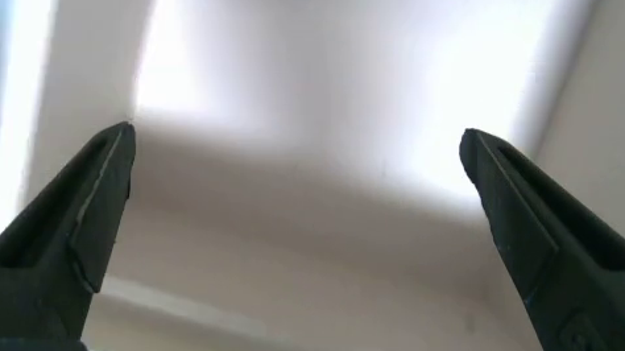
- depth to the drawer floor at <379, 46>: 13.4 inches
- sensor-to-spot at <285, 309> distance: 11.0 inches
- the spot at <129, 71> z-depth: 12.4 inches
